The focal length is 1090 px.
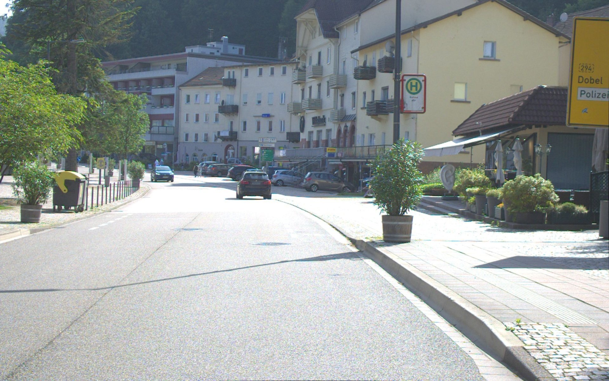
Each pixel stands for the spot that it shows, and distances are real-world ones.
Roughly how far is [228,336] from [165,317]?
1.43 m

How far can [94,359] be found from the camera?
878 centimetres

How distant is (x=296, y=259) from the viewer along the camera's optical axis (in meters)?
18.5

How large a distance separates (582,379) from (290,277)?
7.99 metres

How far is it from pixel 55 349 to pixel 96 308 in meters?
2.85

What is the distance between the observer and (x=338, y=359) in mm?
8815

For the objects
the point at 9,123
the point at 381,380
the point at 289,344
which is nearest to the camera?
the point at 381,380

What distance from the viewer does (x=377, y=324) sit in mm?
10904

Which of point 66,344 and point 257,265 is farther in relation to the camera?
point 257,265

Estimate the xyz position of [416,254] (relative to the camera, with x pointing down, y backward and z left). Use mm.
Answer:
(1096, -17768, -1866)

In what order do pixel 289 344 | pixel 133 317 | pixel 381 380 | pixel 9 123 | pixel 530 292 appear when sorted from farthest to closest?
1. pixel 9 123
2. pixel 530 292
3. pixel 133 317
4. pixel 289 344
5. pixel 381 380

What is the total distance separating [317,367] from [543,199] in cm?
2060

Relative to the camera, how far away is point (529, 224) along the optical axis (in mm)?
28076

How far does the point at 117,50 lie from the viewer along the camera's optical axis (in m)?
73.5

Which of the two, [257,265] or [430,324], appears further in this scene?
[257,265]

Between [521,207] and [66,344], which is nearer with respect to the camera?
[66,344]

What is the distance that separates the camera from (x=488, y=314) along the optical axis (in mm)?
10318

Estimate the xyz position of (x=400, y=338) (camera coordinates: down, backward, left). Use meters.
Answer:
(1.37, -9.85, -0.89)

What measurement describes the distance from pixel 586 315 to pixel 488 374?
8.75 feet

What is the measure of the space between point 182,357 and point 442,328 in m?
2.81

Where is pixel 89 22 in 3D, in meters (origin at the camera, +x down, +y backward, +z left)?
(-10.43, -69.42, 13.62)

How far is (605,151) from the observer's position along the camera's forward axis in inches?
1436

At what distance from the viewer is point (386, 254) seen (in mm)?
18548
